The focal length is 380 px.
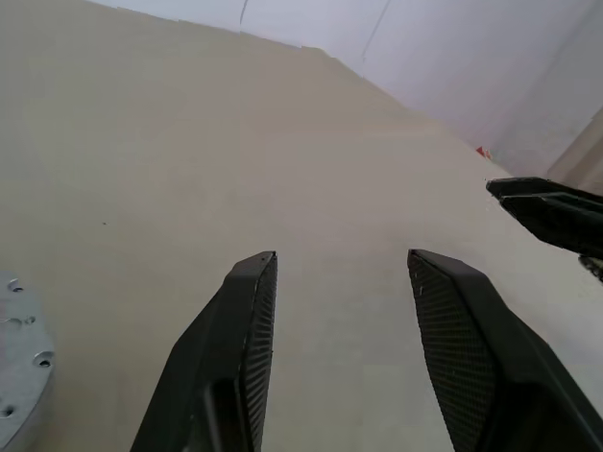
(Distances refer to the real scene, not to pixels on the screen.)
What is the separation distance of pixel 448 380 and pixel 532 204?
0.171 metres

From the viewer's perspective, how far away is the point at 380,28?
0.817 m

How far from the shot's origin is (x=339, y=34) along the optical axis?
79.1cm

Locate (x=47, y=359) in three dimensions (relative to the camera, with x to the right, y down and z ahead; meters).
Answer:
(-0.091, 0.048, 0.134)

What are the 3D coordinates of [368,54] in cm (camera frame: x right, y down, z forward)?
(14.8, -38.3, 83.8)

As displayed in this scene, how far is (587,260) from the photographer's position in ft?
0.682

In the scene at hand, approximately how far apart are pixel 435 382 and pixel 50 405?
140 millimetres

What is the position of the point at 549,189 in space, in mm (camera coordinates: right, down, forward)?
(142, -21, 214)

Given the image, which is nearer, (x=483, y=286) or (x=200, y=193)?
(x=483, y=286)

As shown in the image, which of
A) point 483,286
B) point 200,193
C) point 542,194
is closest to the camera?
point 483,286

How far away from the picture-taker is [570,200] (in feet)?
0.673

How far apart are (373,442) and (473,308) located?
128 millimetres

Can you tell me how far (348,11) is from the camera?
0.773 meters

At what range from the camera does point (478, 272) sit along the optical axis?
0.078m

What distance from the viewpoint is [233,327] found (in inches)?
2.58

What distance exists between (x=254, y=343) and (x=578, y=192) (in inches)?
8.77

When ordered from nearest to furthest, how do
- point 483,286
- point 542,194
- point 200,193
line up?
point 483,286, point 542,194, point 200,193

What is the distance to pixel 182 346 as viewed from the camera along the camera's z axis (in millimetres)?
65

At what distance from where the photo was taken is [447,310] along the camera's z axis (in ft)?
0.249

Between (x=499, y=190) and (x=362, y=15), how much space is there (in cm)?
70.1
